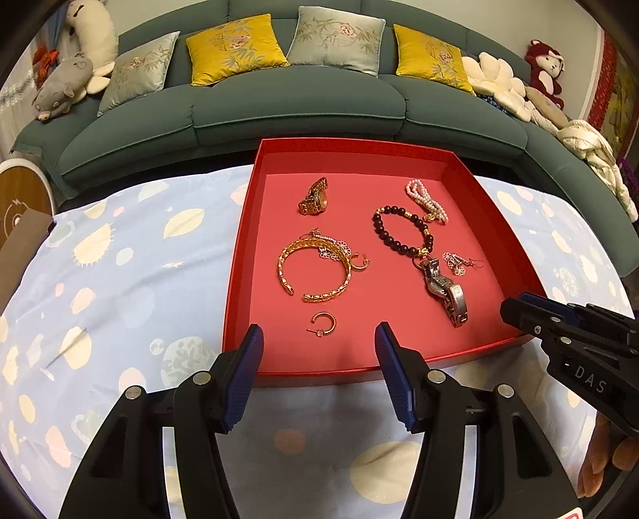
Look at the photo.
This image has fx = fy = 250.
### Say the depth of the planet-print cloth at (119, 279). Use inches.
7.2 in

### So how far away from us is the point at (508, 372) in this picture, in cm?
15.0 cm

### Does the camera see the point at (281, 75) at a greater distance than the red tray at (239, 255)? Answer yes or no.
yes

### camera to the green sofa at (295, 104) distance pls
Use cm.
63.1 cm

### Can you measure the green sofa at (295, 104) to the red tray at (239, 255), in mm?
678 mm

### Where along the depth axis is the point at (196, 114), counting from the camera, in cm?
60.1 cm

